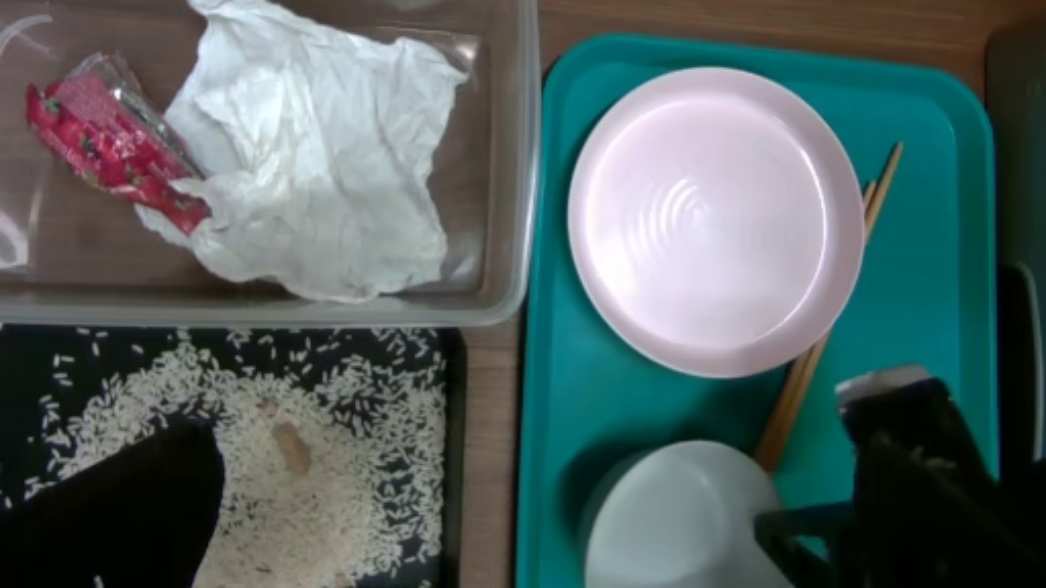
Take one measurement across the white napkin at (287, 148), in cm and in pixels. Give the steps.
Actual size ≈ 14.7 cm
Edge pixels: (168, 121), (426, 181)
Size in the image = √((426 - 168)² + (181 - 121)²) = 265 px
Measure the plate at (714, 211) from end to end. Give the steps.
Actual size ≈ 18.8 cm
Edge pixels: (716, 68), (716, 376)
Size in the image = 376 - 68 = 308 px
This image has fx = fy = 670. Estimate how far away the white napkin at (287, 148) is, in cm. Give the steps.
Distance = focal length · actual size / size in the image = 670 · 14.7 / 265 = 37.2 cm
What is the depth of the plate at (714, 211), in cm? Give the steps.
Distance = focal length · actual size / size in the image = 670 · 18.8 / 308 = 40.9 cm
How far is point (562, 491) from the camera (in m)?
0.389
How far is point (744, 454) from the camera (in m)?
0.408
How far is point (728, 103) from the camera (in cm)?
41.5
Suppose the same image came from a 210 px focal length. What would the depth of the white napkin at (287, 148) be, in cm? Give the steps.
Distance = focal length · actual size / size in the image = 210 · 14.7 / 265 = 11.6 cm
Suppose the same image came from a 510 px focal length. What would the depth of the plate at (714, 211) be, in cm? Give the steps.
Distance = focal length · actual size / size in the image = 510 · 18.8 / 308 = 31.1 cm
